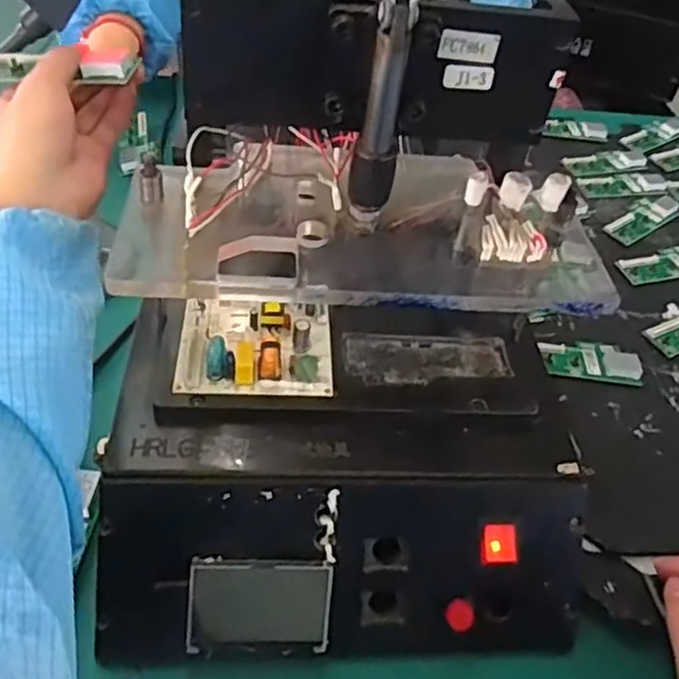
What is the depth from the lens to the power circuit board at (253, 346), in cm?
41.0
